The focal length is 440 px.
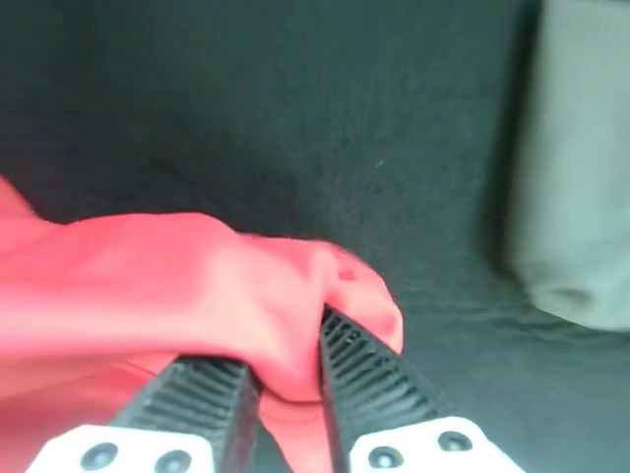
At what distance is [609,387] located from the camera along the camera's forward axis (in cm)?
21.5

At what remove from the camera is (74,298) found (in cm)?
10.3

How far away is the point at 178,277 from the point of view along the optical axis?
0.352 ft

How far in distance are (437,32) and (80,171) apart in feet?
0.592

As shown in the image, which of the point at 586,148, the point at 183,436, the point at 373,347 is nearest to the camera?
the point at 183,436

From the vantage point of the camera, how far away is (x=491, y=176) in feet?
0.698

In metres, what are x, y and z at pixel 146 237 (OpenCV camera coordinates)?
(-0.046, 0.000, 0.115)

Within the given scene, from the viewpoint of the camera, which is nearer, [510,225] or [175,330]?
[175,330]

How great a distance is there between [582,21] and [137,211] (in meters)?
0.220

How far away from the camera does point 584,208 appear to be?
18.4cm

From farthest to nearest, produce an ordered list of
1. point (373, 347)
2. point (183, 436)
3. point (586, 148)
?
1. point (586, 148)
2. point (373, 347)
3. point (183, 436)

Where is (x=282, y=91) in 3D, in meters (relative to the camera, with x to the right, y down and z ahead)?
(-0.021, -0.069, 0.210)

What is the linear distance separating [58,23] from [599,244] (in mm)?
258

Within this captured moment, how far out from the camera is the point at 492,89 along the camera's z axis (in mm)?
214

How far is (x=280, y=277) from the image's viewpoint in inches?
4.57

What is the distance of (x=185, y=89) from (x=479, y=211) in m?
0.150

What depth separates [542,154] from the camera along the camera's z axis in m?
0.192

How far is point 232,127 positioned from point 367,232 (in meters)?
0.080

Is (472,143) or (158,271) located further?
(472,143)

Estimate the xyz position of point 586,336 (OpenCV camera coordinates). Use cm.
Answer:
(12.5, 4.8, 21.4)

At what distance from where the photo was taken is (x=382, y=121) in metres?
0.212

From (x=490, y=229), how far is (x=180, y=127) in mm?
154

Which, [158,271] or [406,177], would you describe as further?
[406,177]
